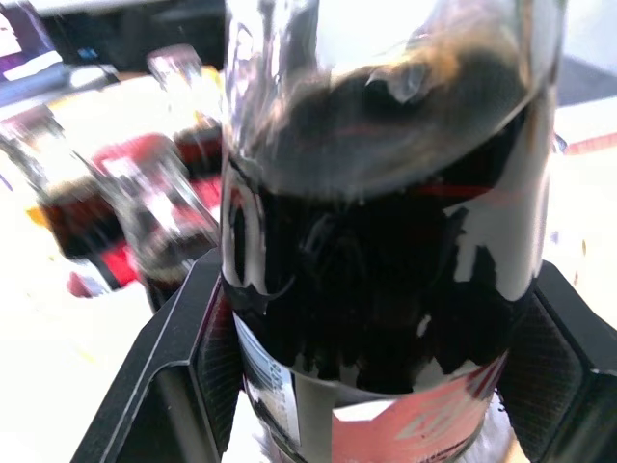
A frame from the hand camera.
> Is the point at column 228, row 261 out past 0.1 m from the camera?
no
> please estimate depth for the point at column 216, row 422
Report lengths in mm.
About 65 mm from the camera.
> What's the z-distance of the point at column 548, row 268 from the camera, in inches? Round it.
Looks like 3 in.
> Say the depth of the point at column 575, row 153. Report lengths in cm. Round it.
39 cm, roughly.
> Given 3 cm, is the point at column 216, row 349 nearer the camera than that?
no
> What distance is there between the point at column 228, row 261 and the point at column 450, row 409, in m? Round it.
roughly 0.04 m
